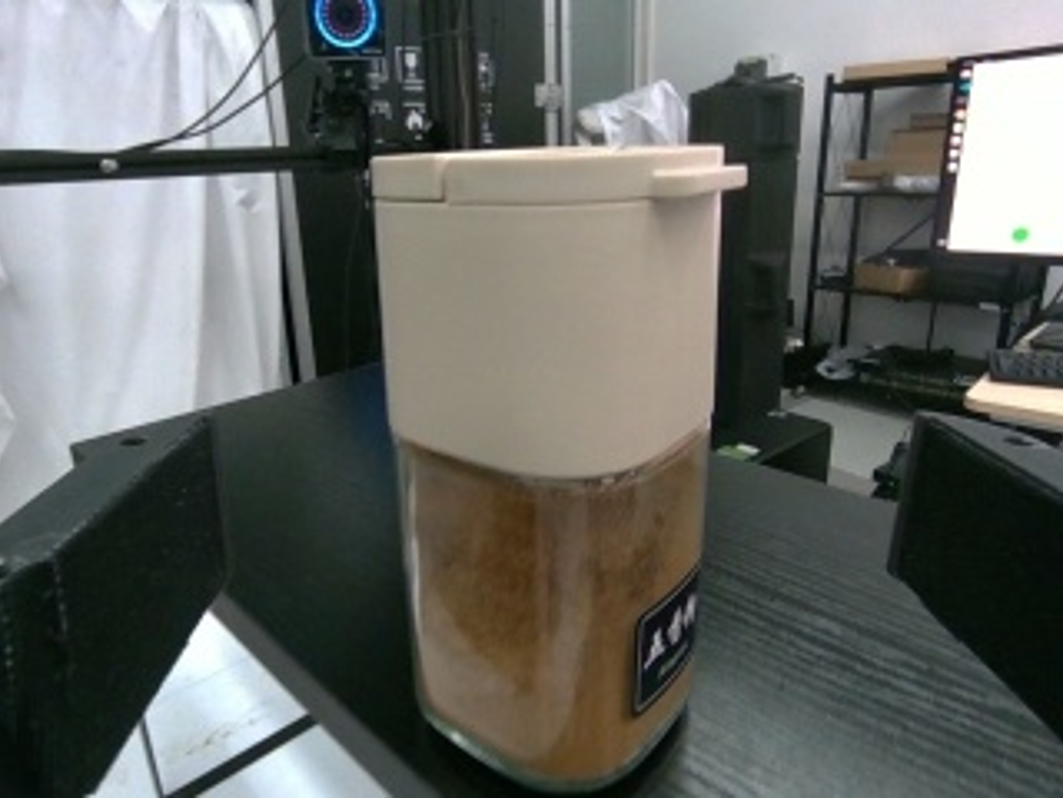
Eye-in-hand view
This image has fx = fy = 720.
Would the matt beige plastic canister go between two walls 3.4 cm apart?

nope

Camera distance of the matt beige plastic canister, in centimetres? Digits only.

11.4

